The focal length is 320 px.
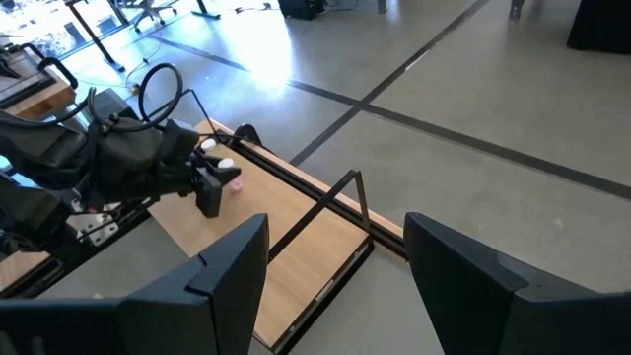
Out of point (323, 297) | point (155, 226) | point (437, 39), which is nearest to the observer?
point (323, 297)

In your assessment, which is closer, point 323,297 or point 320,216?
point 323,297

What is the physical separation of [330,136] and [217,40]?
7.839 ft

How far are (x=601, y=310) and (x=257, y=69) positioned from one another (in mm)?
3079

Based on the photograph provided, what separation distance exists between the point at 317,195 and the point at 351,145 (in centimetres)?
141.3

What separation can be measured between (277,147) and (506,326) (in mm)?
2059

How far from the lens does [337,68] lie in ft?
8.465

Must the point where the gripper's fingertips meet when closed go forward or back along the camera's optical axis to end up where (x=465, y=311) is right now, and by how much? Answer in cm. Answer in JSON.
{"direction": "back", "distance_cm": 3.4}

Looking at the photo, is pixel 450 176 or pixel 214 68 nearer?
pixel 450 176

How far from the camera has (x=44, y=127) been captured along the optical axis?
402mm

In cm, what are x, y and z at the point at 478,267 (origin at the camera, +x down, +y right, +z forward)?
(2.0, 3.7, 7.0)

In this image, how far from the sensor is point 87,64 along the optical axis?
12.189ft

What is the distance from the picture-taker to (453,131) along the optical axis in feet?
5.889

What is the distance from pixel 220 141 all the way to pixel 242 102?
6.486 ft

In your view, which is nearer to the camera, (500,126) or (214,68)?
(500,126)

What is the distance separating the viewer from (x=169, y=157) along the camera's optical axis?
1.473 ft

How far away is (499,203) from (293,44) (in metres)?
2.398

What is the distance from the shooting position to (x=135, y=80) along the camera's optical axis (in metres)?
3.278

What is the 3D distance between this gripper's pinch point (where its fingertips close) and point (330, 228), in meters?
0.374

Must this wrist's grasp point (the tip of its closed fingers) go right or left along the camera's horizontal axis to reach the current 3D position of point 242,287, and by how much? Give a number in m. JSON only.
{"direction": "left", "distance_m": 0.027}

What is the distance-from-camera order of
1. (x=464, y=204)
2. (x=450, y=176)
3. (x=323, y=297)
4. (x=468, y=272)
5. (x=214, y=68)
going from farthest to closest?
(x=214, y=68), (x=450, y=176), (x=464, y=204), (x=323, y=297), (x=468, y=272)

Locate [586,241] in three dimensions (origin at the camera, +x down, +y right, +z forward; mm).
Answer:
(251, 1049, 1219)

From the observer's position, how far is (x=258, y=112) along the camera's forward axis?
242.1cm

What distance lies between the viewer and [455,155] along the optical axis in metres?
1.673

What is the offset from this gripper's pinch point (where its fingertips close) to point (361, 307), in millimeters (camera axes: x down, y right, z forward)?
(160, 54, 326)

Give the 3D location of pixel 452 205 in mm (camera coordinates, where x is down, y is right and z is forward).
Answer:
(136, 639, 1475)

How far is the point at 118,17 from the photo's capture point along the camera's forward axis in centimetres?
393.2
